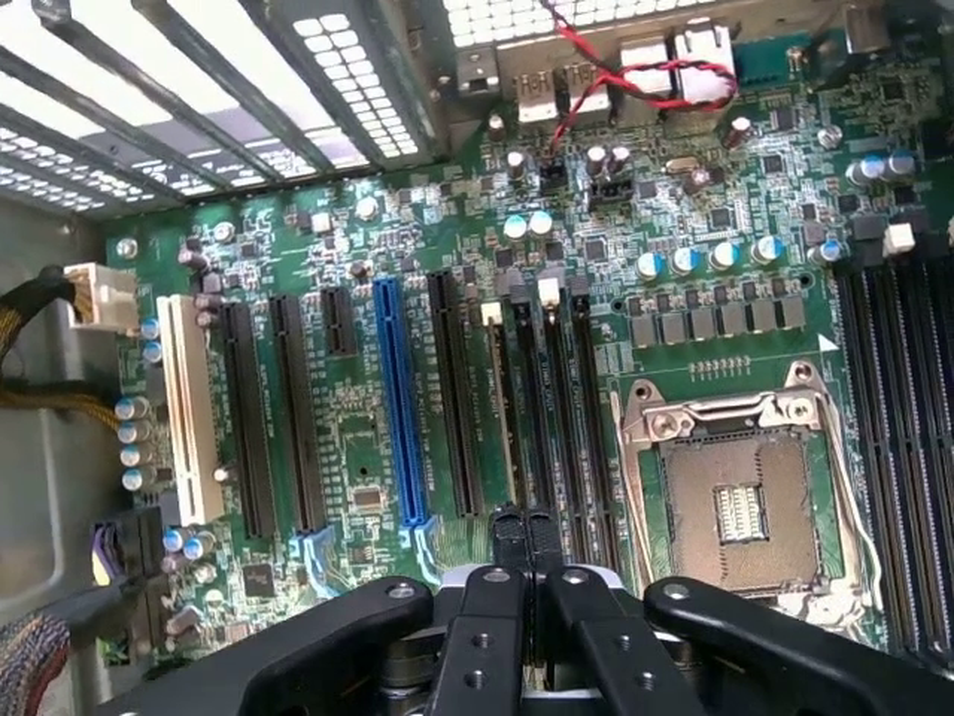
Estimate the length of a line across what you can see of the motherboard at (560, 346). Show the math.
Real size: about 27.6 cm
Edge pixels: (120, 354), (846, 342)
Apparent size = sqrt((846 - 120)^2 + (354 - 342)^2) = 726 px
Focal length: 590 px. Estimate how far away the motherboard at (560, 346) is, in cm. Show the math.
Distance = focal length * real size / apparent size = 590 * 27.6 / 726 = 22.4 cm
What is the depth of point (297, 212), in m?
0.23
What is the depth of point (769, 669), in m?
0.09
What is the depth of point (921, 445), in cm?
20.2
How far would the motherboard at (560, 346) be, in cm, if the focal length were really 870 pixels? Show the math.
Distance = focal length * real size / apparent size = 870 * 27.6 / 726 = 33.1 cm
